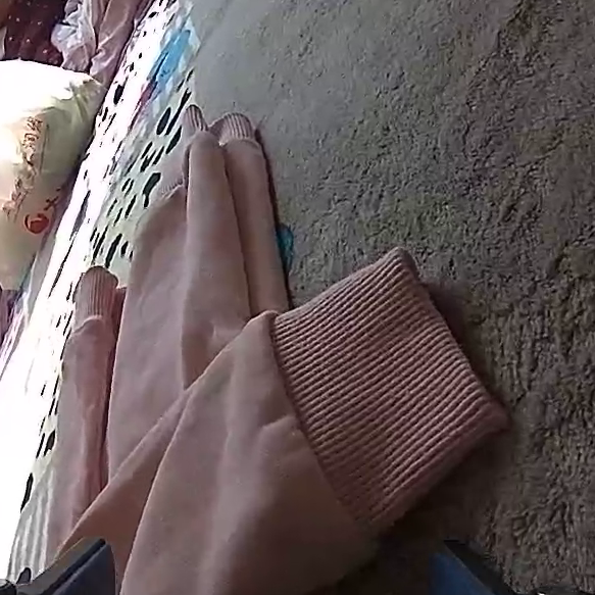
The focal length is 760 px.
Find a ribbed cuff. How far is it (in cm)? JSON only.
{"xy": [383, 370], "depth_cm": 16.3}
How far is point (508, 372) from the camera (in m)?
0.15
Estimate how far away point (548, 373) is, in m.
0.14
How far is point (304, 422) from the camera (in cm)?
16.8
